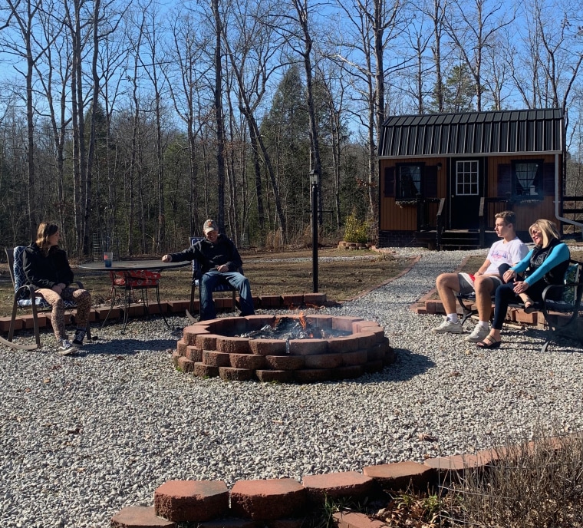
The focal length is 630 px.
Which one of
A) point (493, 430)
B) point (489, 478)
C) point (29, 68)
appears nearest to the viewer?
point (489, 478)

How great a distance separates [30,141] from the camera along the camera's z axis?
18625 millimetres

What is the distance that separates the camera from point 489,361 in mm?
5164

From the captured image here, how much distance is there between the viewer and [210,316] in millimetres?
6609

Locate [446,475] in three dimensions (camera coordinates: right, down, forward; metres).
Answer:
(0.68, 0.93, 2.75)

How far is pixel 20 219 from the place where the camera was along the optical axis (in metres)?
30.7

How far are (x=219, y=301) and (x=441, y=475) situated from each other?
17.4 ft

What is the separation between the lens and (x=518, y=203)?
59.8 feet

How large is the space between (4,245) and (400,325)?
94.1 feet

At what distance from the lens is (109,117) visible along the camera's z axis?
30766 mm

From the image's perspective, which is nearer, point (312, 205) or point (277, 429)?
point (277, 429)

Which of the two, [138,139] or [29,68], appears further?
[138,139]

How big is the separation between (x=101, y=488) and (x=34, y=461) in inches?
23.1

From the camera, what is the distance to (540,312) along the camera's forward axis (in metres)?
6.18

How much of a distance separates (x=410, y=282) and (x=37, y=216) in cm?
2628

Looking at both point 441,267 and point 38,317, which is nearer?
point 38,317

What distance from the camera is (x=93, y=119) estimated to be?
849 inches

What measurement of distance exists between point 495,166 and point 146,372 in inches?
615

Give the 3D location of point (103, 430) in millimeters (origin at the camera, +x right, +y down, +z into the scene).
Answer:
(-1112, 985, 3693)

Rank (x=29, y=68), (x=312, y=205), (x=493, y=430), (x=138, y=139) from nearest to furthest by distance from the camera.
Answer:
1. (x=493, y=430)
2. (x=312, y=205)
3. (x=29, y=68)
4. (x=138, y=139)

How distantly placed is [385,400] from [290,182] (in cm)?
3154

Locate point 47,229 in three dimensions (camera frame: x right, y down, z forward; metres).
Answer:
(-2.43, -0.34, 6.21)

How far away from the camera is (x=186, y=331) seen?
5.18 meters
